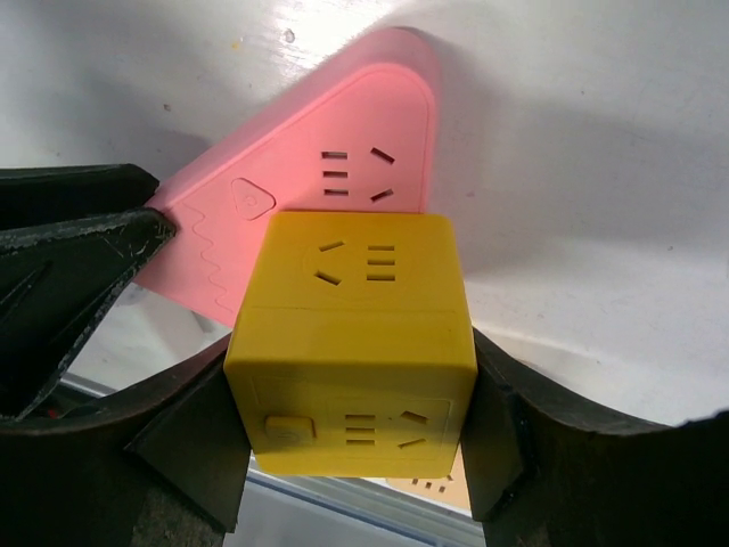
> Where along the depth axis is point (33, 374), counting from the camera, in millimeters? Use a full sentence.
The camera is separated from point (33, 374) by 144 millimeters.
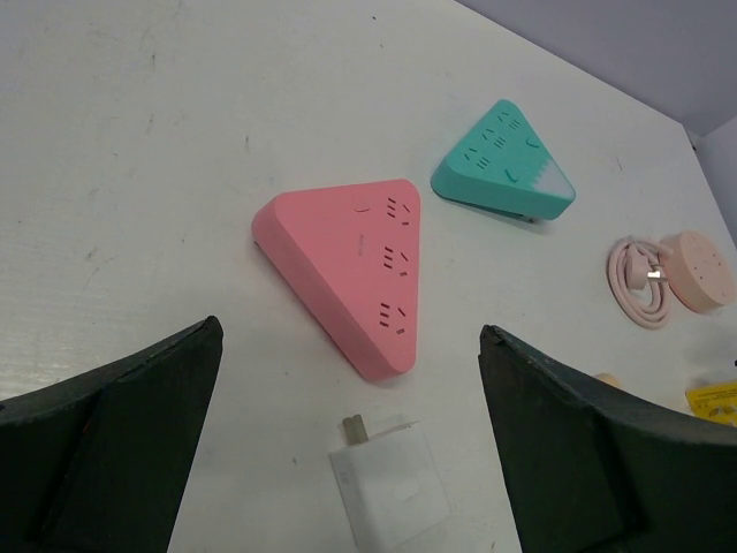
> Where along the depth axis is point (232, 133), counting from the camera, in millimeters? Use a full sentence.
The camera is separated from point (232, 133) by 325 millimeters.
